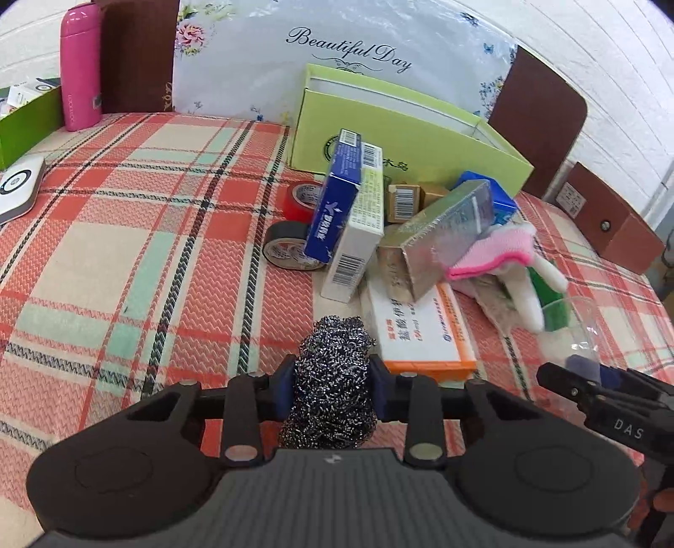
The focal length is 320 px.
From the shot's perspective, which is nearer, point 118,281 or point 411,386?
point 411,386

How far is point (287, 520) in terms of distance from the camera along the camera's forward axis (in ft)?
0.135

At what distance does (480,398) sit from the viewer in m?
0.082

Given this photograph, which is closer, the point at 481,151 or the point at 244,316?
the point at 244,316

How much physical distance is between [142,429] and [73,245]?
19.5 cm

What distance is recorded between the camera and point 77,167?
22.7 centimetres

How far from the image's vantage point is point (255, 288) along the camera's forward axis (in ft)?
0.653

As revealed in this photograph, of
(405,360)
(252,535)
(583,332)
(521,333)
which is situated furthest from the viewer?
(583,332)

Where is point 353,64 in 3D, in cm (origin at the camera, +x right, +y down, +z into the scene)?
(2.8, -29.7, 34.4)

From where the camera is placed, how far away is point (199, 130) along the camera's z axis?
321 millimetres

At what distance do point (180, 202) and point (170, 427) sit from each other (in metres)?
0.214

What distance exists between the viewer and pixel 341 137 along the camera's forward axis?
20.7 cm

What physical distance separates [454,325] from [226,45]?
16.53 inches

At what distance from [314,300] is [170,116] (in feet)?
1.144

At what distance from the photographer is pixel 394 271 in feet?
0.584

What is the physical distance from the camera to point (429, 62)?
339 millimetres

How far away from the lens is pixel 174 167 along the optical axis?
0.854 ft

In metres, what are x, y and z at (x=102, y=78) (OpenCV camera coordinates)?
(-0.348, -0.313, 0.294)

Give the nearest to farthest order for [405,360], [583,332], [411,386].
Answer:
[411,386], [405,360], [583,332]

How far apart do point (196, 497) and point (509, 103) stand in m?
0.561

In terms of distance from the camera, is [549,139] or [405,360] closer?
[405,360]

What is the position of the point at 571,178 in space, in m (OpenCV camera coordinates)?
(0.490, -0.219, 0.476)

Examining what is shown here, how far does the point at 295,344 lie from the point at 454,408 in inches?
4.24
